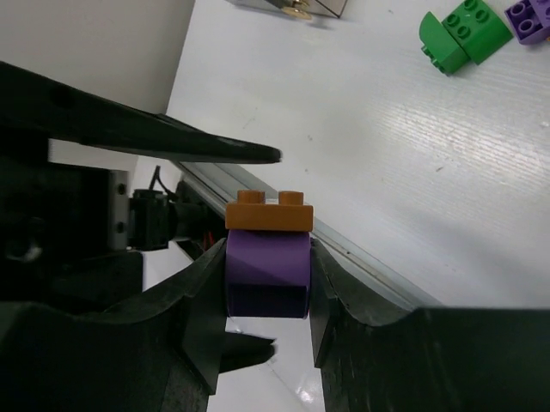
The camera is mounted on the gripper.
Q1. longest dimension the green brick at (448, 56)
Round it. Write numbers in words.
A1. Five centimetres

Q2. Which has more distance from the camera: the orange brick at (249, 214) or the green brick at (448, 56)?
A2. The green brick

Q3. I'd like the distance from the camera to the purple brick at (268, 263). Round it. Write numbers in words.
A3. Twelve centimetres

